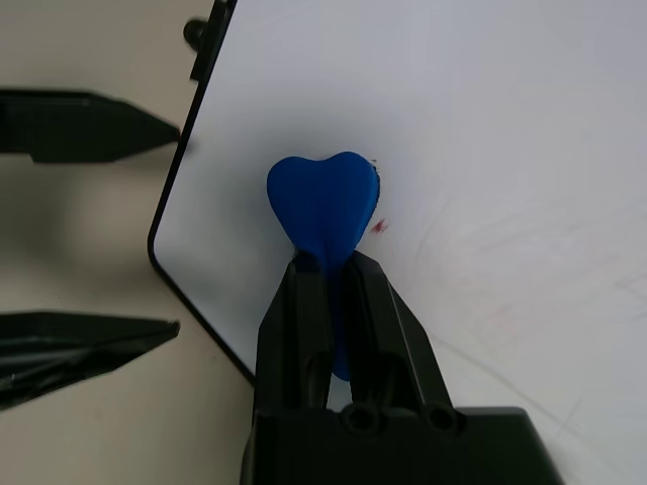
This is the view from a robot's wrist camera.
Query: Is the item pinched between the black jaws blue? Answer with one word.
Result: Yes
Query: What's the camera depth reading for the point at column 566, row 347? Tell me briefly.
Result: 0.127 meters, roughly.
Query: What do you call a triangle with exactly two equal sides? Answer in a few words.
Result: An isosceles triangle
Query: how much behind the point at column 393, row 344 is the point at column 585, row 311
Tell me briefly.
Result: 0.038 meters more distance.
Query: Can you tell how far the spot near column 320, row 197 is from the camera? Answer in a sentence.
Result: It's 0.123 meters away.
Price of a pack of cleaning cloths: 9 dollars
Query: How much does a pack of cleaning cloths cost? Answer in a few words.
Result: 9 dollars
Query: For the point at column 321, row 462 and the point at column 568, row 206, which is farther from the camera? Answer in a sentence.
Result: I think the point at column 568, row 206.
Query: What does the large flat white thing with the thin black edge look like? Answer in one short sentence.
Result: It looks like a whiteboard.
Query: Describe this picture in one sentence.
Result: Black gripper jaws hold a blue object with a heart-shaped top over a white board with a black edge and faint smudges, while two more black fingers reach in from the left.
